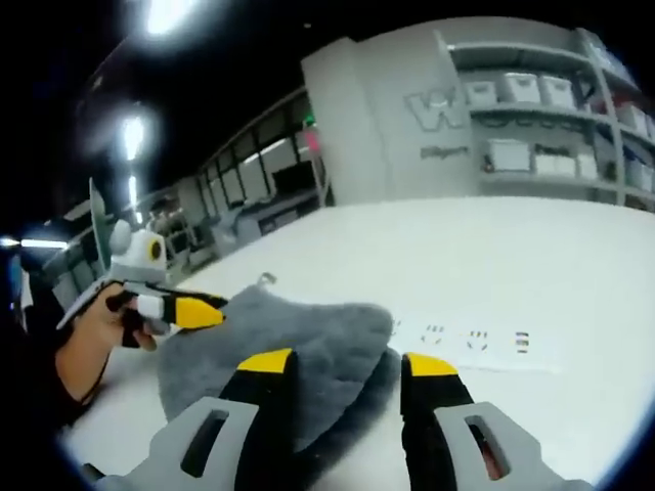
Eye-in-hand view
### From this vantage point, how far off is the surface at (x=276, y=266) in meters?
0.44 m

### From this vantage point, how far off is the surface at (x=337, y=250) in meters?
0.44 m

### From this vantage point, how far off is the surface at (x=197, y=262) in meters?
3.59 m

